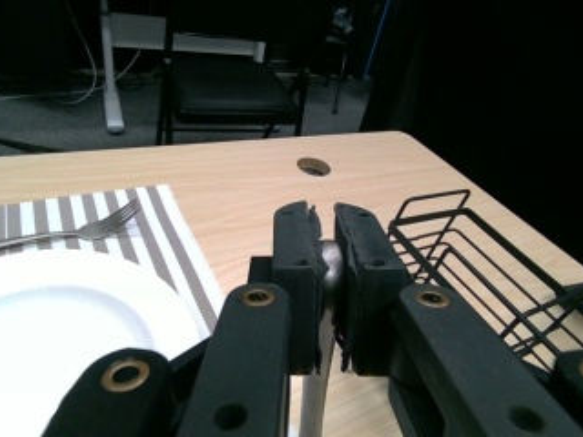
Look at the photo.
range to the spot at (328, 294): 0.090 meters
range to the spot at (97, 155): 0.489 meters
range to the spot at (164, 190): 0.461 meters
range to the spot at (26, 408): 0.252 meters
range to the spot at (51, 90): 1.912 meters
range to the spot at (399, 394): 0.073 meters
